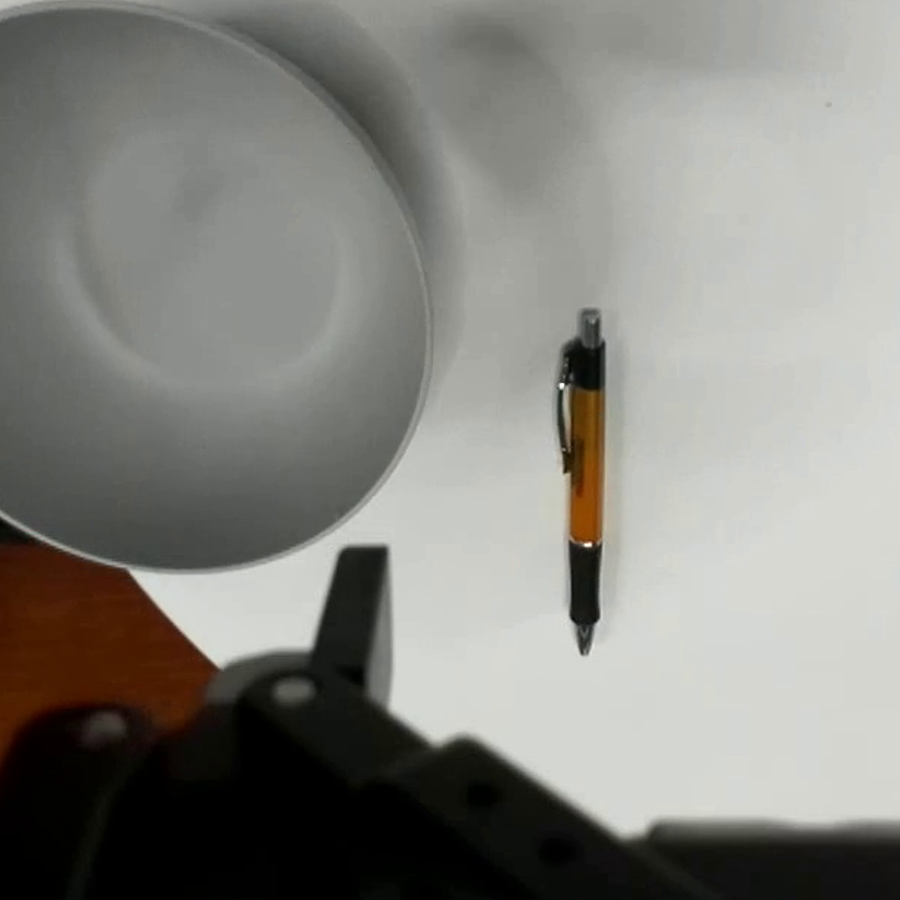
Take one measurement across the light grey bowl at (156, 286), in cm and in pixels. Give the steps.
Real span ≈ 16.5 cm
Edge pixels: (22, 528), (247, 41)
Span in the image = √((247 - 22)² + (528 - 41)²) = 536 px
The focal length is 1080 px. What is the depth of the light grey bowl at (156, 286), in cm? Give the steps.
Distance from the camera = focal length · real span / span in the image = 1080 · 16.5 / 536 = 33.2 cm
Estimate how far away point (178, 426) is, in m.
0.373
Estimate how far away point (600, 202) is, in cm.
35.0
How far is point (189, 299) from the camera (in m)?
0.365
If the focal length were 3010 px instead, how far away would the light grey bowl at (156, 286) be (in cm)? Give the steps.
Distance from the camera = focal length · real span / span in the image = 3010 · 16.5 / 536 = 92.7 cm
